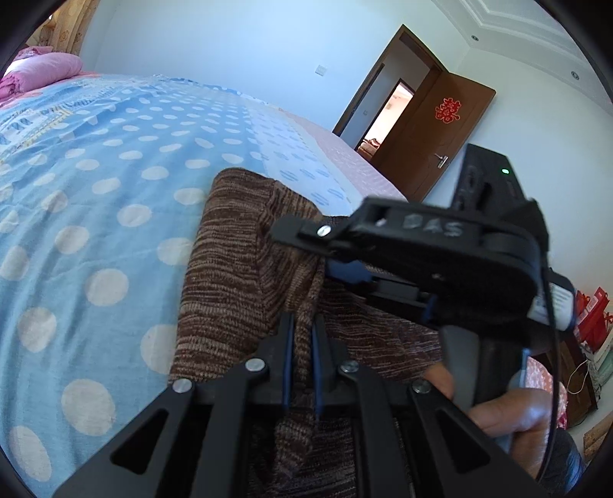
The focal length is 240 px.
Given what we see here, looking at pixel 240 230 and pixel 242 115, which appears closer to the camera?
pixel 240 230

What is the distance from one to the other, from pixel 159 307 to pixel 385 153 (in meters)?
2.947

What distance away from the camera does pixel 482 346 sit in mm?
73

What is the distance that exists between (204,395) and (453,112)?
2.784 metres

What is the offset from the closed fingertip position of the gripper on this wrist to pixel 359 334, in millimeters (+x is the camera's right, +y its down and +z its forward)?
(40, 14, 16)

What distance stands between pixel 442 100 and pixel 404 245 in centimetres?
287.0

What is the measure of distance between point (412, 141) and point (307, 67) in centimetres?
138.9

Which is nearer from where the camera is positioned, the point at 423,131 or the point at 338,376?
the point at 338,376

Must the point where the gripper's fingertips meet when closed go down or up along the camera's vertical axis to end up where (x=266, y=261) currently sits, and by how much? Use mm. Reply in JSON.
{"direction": "up", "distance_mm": 35}

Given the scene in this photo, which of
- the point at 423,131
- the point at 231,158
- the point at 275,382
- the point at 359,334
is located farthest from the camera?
the point at 423,131

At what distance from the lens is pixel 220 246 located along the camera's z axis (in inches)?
5.30

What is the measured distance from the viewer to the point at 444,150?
5.971 ft

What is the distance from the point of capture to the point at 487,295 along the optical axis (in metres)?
0.063

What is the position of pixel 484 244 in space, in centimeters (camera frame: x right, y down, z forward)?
(5.8, -0.5, 5.7)

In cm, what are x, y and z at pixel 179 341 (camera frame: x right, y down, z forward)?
(-5.8, 3.8, 9.8)

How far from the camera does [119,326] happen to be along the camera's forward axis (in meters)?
0.093

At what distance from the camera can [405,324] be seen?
0.563 ft

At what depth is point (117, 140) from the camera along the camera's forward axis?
0.210 metres

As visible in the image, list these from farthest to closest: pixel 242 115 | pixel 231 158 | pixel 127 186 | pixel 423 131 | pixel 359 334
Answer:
pixel 423 131
pixel 242 115
pixel 231 158
pixel 127 186
pixel 359 334

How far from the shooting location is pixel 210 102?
53.3 centimetres

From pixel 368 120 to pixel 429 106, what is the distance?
73.25 inches

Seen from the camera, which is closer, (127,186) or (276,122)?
(127,186)

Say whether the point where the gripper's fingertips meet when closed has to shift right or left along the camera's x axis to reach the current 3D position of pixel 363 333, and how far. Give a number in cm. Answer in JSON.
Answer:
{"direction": "right", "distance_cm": 4.3}

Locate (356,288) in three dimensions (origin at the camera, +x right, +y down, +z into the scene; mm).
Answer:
(38, 19, 154)

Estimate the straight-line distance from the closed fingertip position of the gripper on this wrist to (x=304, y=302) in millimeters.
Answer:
12

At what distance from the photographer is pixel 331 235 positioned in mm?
106
